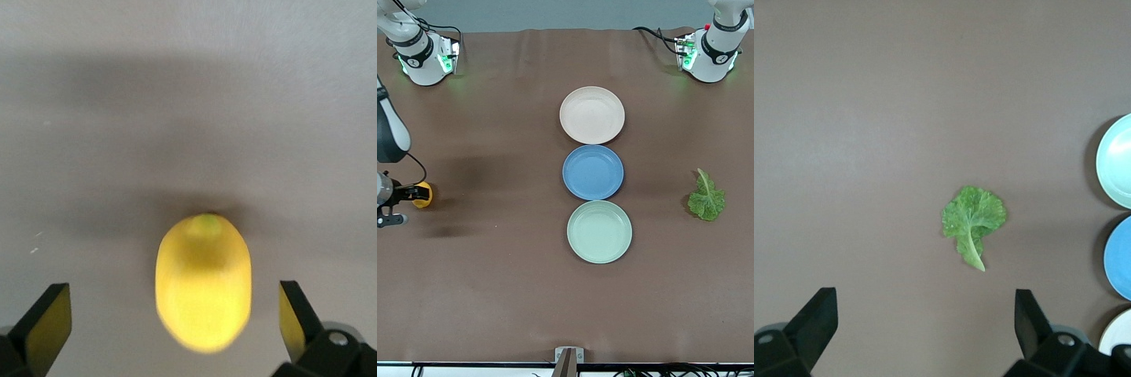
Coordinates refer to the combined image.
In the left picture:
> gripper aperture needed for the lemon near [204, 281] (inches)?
About 2.2 inches.
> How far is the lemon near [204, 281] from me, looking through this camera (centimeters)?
About 18.9 centimeters.
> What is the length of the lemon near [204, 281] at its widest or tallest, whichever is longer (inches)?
About 3.2 inches.
